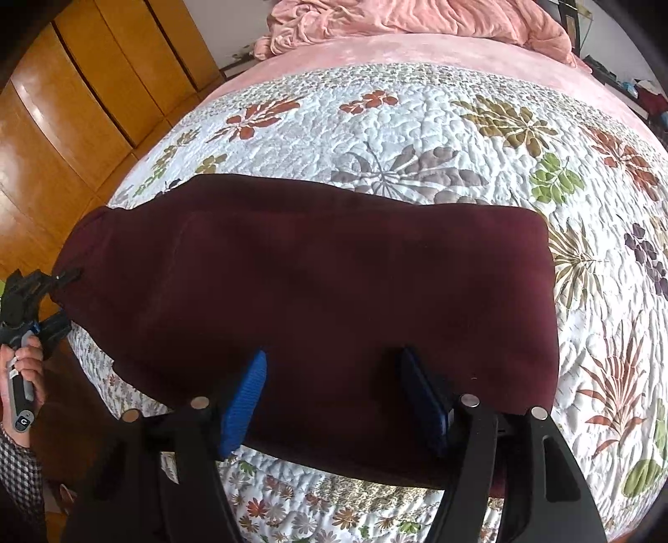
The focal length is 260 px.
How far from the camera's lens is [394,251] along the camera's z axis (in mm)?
128

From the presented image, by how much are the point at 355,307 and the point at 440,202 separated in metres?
0.118

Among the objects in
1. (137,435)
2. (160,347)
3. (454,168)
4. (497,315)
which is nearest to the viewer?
(137,435)

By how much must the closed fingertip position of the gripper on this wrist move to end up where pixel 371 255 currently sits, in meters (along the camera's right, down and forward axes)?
(0.018, -0.051, 0.001)

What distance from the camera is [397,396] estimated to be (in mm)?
100

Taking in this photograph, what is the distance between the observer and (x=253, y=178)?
20.6 centimetres

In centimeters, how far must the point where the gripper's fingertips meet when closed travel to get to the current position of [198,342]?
8.1

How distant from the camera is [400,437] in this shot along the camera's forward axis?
0.092 metres

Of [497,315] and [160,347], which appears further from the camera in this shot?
[160,347]

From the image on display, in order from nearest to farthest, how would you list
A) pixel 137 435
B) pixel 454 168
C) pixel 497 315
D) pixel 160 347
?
1. pixel 137 435
2. pixel 497 315
3. pixel 160 347
4. pixel 454 168

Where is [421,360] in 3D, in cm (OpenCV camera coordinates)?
(3.5, 3.0, 9.4)

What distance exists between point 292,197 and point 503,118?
28.2 centimetres

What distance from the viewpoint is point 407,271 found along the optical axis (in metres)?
0.122

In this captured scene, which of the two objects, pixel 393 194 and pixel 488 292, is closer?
pixel 488 292

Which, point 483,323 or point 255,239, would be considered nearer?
point 483,323

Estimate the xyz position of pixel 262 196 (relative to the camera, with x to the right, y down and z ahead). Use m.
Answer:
(-0.056, -0.069, 0.188)

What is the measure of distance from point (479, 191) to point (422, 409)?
0.176 meters

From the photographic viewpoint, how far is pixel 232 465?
0.396 ft

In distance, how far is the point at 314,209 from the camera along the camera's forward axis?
16.7 cm

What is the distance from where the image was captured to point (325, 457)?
9.7cm

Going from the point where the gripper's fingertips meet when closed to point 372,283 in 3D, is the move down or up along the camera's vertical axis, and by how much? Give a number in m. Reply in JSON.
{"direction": "up", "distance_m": 0.037}

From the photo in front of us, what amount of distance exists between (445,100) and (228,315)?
0.352m

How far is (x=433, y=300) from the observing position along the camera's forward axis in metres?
0.113

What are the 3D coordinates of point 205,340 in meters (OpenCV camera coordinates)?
(-0.074, 0.032, 0.133)

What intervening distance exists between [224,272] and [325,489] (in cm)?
14.2

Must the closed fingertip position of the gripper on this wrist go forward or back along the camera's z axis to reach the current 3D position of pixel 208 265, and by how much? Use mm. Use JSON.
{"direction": "forward", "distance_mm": 29}

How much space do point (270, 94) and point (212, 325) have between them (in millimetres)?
487
